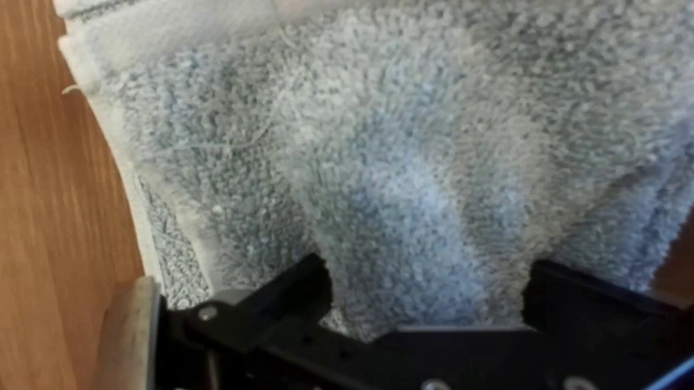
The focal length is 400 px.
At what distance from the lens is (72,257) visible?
156 mm

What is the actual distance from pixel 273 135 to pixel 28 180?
96 mm

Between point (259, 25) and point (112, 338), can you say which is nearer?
point (112, 338)

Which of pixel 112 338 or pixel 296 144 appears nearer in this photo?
pixel 112 338

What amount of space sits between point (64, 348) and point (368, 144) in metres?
0.161

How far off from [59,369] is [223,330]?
0.138 metres

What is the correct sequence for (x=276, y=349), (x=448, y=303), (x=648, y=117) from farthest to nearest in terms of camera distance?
(x=448, y=303)
(x=648, y=117)
(x=276, y=349)

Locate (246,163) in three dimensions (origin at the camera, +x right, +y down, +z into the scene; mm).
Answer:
(-34, -11, 132)

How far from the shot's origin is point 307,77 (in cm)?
12.2

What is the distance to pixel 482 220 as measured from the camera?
132 millimetres

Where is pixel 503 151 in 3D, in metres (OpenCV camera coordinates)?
(0.048, -0.014, 0.125)

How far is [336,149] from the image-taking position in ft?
0.407

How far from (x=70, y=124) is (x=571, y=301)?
0.173m

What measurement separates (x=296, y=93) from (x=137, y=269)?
3.71 inches

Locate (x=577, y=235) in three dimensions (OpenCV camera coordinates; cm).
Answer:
(7.5, 1.3, 13.0)

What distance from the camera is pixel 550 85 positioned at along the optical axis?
116 millimetres

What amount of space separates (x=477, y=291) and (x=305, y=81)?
0.304ft

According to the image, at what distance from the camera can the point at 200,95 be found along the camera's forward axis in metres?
0.126

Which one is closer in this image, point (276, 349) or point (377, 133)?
point (276, 349)

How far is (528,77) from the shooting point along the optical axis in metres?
0.116

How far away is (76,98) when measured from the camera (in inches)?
5.23

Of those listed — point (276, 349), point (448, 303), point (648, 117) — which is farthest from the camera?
point (448, 303)

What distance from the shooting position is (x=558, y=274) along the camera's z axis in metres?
0.124
